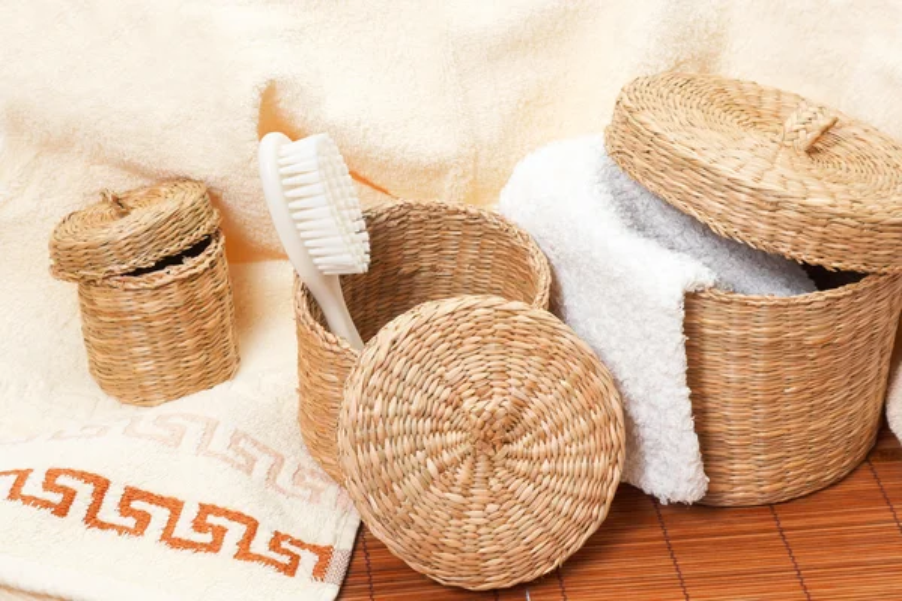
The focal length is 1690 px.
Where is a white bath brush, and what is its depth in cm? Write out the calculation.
Location: (316, 220)
Edges: (286, 135), (357, 347)
Apparent size = sqrt((357 - 286)^2 + (347 - 135)^2) = 224 px
Real size: about 13.4 cm
Distance from the camera = focal length * real size / apparent size = 1690 * 13.4 / 224 = 101.1 cm
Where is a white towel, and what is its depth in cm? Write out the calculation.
Location: (635, 292)
Edges: (575, 138), (704, 493)
Apparent size = sqrt((704 - 575)^2 + (493 - 138)^2) = 378 px
Real size: about 23.2 cm
Distance from the camera = focal length * real size / apparent size = 1690 * 23.2 / 378 = 103.7 cm
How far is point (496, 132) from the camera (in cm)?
121.8
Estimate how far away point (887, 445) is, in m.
1.13
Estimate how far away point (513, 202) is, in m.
1.12
